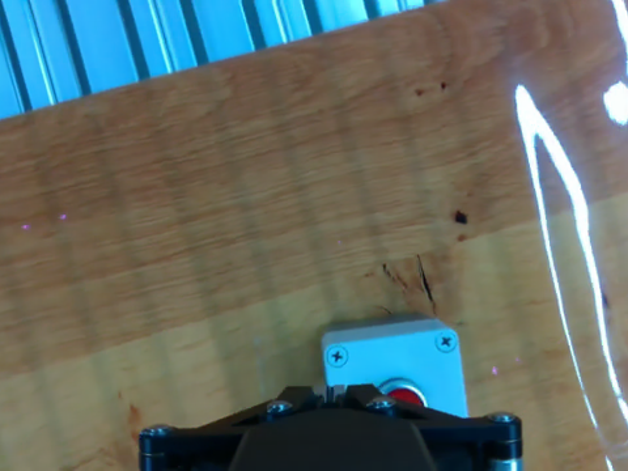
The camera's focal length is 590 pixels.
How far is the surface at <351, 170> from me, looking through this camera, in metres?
Approx. 0.404 metres

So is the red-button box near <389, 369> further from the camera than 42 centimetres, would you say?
No

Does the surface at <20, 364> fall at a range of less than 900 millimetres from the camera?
Yes

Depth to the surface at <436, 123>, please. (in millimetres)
Approx. 405 millimetres

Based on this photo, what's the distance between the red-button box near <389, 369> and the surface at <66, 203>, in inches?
Approx. 9.5 inches

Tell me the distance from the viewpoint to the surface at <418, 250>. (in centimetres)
Approx. 40.4 centimetres

